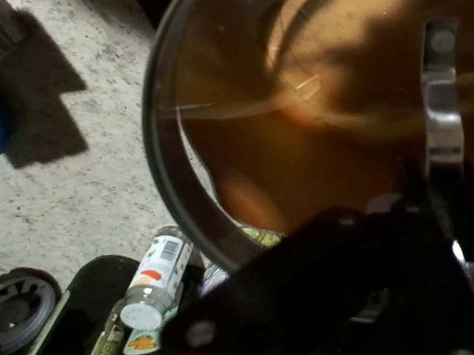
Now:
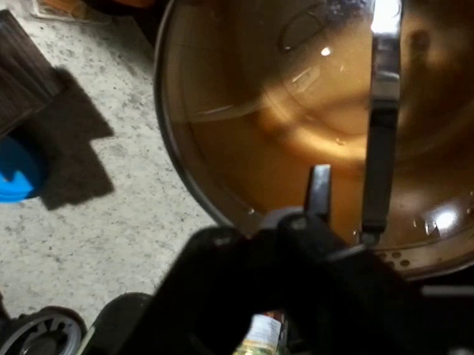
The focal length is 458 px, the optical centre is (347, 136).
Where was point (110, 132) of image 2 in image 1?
[82, 86]
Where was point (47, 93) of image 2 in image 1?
[9, 39]
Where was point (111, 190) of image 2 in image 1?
[85, 148]
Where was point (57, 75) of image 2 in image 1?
[20, 19]
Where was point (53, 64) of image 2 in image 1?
[14, 6]
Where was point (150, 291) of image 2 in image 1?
[129, 253]
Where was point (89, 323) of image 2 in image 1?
[64, 285]
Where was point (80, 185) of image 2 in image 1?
[50, 142]
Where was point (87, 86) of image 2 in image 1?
[54, 33]
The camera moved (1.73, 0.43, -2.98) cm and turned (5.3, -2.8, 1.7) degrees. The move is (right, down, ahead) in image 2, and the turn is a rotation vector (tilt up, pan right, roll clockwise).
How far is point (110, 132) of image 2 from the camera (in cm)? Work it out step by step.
Match in image 1: (82, 86)
Lens distortion: small
With the camera's turn undone = (82, 86) rotated by (-5.3, 2.8, -1.7) degrees = (112, 137)
Shift in y = 137 − 132 = 5 px, too small to triangulate
Estimated depth ≈ 45.4 cm
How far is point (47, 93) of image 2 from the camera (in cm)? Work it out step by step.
Match in image 1: (9, 39)
Lens distortion: small
With the camera's turn undone = (9, 39) rotated by (-5.3, 2.8, -1.7) degrees = (45, 94)
Shift in x = 45 − 47 = -2 px, too small to triangulate
Estimated depth ≈ 40.9 cm
